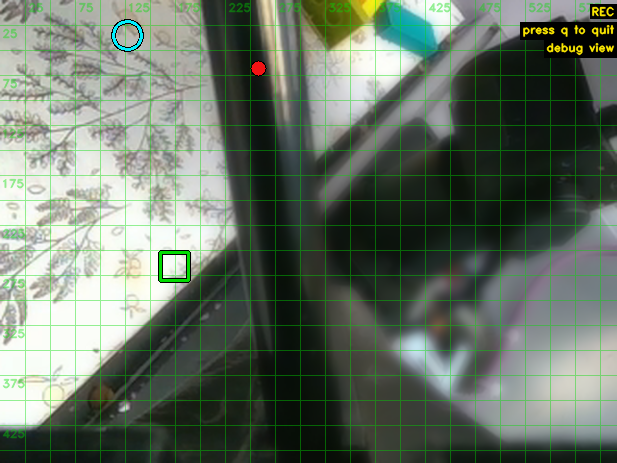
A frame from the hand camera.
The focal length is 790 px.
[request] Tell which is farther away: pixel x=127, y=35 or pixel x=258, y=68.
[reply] Pixel x=127, y=35.
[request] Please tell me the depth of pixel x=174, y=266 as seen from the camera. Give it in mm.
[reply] Approximately 343 mm.
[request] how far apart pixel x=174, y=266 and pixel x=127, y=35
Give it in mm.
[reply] Approximately 118 mm.
